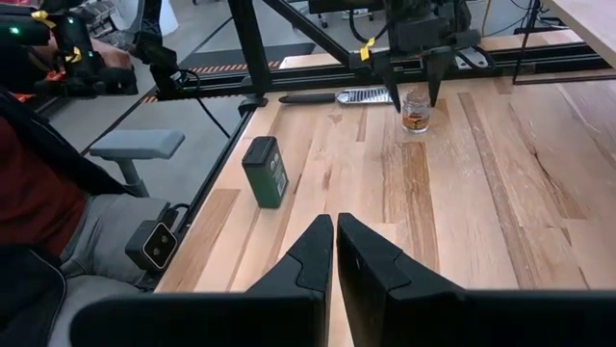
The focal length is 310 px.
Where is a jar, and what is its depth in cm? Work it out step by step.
Location: (416, 104)
Edge pixels: (416, 86), (416, 133)
Size in pixels = 133 − 86 = 47 px
Real size ≈ 7.7 cm
Depth = focal length × real size ÷ size in pixels = 310 × 7.7 ÷ 47 = 50.8 cm
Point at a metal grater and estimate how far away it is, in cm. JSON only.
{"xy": [362, 95], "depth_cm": 60.5}
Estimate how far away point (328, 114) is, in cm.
58.3
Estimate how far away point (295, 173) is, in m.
0.48
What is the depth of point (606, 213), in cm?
33.5
